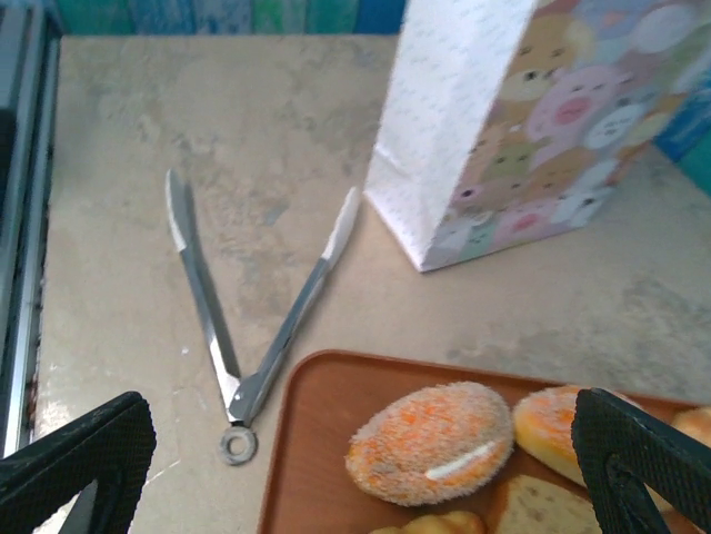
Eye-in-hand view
depth of the oval roll near 428,444
Report lengths in cm. Round it.
25
What's the camera's distance to the surface at 277,156 (cm)? Round it.
45
Estimate depth: the surface at 637,115. Report lengths in cm. Round it.
32
What depth would a depth sensor at the camera report for the surface at 544,175 (cm)? Round it.
34
